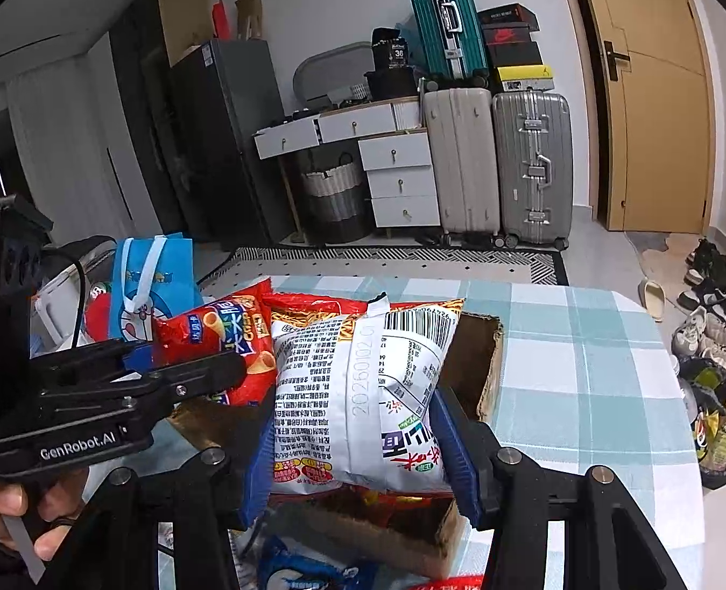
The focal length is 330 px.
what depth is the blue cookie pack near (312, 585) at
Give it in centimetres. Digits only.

15.5

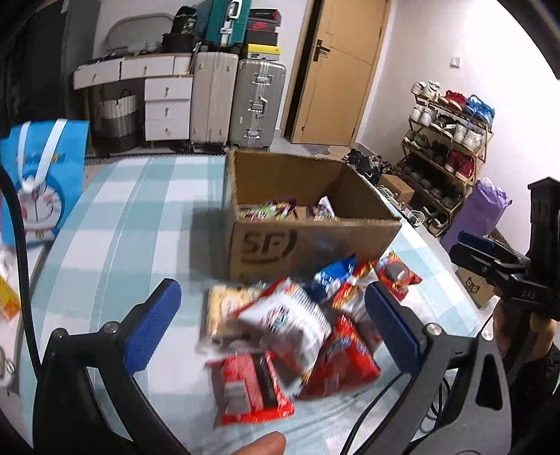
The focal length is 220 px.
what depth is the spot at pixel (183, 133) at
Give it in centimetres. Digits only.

179.1

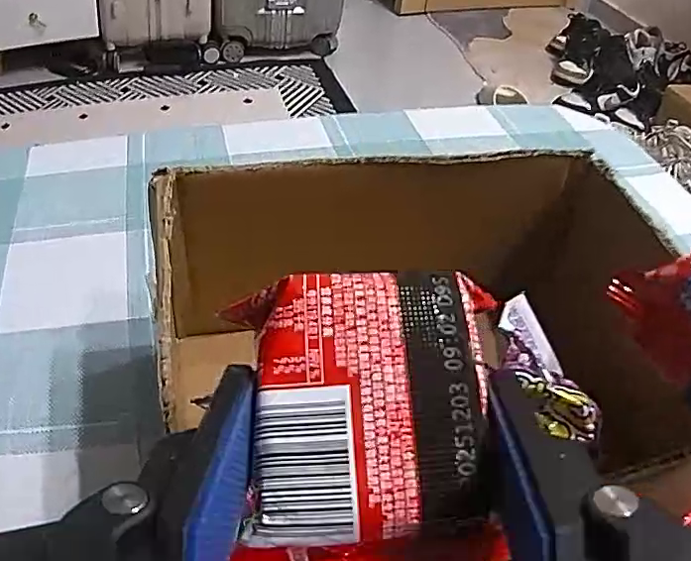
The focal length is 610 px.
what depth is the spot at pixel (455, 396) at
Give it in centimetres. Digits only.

11.3

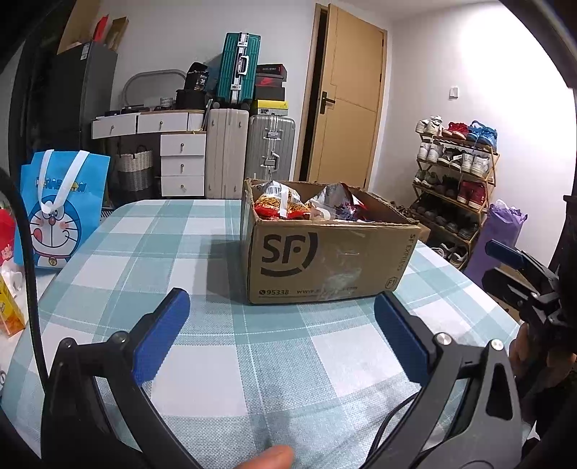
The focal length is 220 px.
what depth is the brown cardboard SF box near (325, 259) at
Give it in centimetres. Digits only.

28.0

